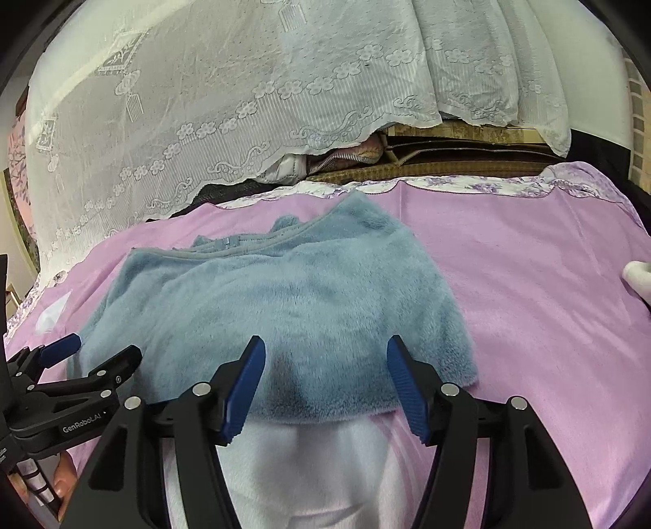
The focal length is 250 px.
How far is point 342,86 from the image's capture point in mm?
380

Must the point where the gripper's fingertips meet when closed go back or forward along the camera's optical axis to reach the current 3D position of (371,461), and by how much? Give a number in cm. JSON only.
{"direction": "back", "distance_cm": 2.9}

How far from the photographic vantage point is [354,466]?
0.321 ft

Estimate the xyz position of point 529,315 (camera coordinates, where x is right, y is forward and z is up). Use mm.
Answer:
(161, 151, -31)

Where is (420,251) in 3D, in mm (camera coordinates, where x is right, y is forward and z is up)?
(64, 164, 18)

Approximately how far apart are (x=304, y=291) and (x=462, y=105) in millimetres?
491

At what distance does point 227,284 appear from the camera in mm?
206

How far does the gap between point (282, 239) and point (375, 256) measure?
11.4 centimetres

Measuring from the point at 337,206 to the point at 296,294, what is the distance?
0.111 meters

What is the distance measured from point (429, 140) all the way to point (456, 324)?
46.9 centimetres

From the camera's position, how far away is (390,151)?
484mm

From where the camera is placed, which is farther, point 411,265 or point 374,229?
point 374,229

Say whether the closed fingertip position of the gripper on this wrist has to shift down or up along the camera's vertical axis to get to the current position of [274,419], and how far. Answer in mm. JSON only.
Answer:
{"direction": "down", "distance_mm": 42}

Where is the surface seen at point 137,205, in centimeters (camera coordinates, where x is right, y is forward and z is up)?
(-54.5, 54.7, 20.6)

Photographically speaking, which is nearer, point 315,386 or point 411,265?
point 315,386

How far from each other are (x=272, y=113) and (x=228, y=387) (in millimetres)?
526

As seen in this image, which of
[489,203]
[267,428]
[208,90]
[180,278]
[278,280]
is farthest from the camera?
[208,90]

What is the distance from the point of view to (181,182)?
1.727 feet

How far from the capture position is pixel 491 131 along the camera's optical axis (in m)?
0.396

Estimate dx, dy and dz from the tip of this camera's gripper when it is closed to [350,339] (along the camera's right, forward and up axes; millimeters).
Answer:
(12, 13, 0)

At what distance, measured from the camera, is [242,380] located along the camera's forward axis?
0.269ft

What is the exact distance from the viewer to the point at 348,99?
39.4 cm

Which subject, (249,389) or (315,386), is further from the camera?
(315,386)

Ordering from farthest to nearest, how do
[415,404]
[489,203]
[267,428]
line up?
[489,203], [267,428], [415,404]

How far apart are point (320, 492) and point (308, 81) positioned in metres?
0.568

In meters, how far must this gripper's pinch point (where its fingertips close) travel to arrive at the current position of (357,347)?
0.019

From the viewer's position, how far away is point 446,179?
352 millimetres
